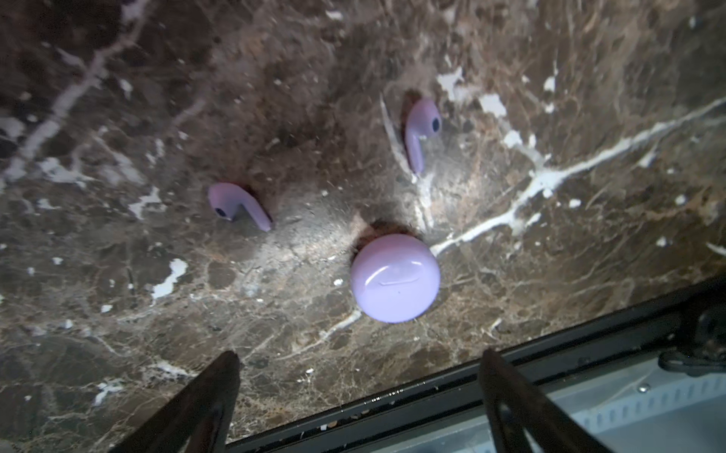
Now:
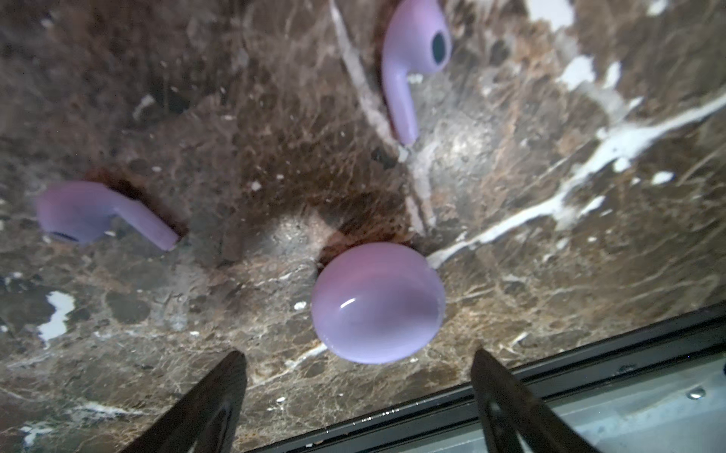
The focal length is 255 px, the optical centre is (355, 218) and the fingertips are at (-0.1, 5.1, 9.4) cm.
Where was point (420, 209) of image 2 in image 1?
[423, 214]
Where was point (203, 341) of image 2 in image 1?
[264, 307]
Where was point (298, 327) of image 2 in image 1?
[334, 300]
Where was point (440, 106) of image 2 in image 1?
[436, 152]
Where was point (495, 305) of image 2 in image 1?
[476, 292]
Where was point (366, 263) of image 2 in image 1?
[390, 245]
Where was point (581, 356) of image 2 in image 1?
[546, 345]
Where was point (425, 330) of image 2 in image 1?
[427, 310]
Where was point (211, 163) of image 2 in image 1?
[302, 177]
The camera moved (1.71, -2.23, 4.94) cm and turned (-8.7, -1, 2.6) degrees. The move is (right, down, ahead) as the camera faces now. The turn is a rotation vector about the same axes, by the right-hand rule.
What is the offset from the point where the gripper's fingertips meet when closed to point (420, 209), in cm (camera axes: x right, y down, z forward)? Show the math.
Same point in image 1: (423, 214)
Lens distortion: small
Without the rotation = (423, 214) rotated by (8.7, 1, -2.6) degrees = (428, 172)
Disparity in y = 172 - 209 = -37 px
Pixels from centre = 172 - 218 = -46 px
Depth = (focal length · move down - pixels from centre · move ahead) / disparity = (255 · (-2.23) - (-46) · 4.94) / (-37) = (-568.65 - (-227.24)) / (-37) = -341.41 / (-37) = 9.2 cm
Right of the camera = (x - centre x) · depth / focal length = (420 - 355) · 9.2 / 255 = 2.3 cm
Down from the camera = (y - centre y) · depth / focal length = (209 - 218) · 9.2 / 255 = -0.3 cm
From the fingertips = (right, down, depth) - fingertips = (2.3, -0.3, 9.2) - (-0.1, 5.1, 9.4) = (2.4, -5.4, -0.2) cm
Is that point where the fingertips would close? no
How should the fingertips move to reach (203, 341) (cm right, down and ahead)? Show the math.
Same point in image 1: (264, 307)
Lens distortion: small
Without the rotation = (264, 307) rotated by (8.7, 1, -2.6) degrees = (276, 269)
Disparity in x = 276 - 203 = 73 px
Pixels from centre = 276 - 355 = -79 px
Depth = (focal length · move right - pixels from centre · move ahead) / disparity = (255 · 1.71 - (-79) · 4.94) / 73 = (436.05 - (-390.26)) / 73 = 826.31 / 73 = 11.3 cm
Right of the camera ≈ -6.7 cm
Down from the camera ≈ 5.1 cm
From the fingertips = (right, down, depth) - fingertips = (-6.7, 5.1, 11.3) - (-0.1, 5.1, 9.4) = (-6.6, 0.0, 1.9) cm
Is that point where the fingertips would close? no
